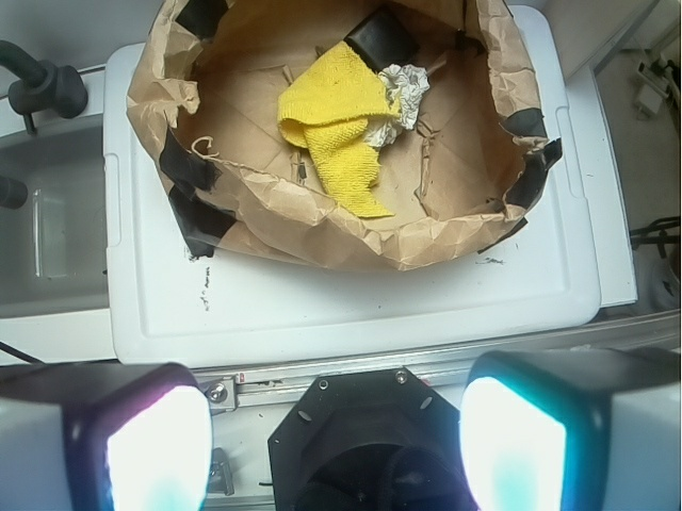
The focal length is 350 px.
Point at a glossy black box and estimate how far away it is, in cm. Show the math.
Position in the image: (383, 36)
Endpoints: (362, 20), (402, 64)
Size in the image = sqrt((402 - 362)^2 + (64 - 20)^2) = 59 px
Real size: about 4.9 cm
Depth = focal length * real size / size in the image = 350 * 4.9 / 59 = 29.1 cm
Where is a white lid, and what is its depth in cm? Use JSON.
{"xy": [319, 309], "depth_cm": 30.7}
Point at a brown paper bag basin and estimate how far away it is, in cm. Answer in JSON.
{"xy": [310, 219], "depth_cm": 18.8}
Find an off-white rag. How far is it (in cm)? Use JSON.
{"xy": [395, 102], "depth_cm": 27.6}
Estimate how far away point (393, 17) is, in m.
0.282
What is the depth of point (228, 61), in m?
0.303
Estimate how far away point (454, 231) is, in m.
0.195
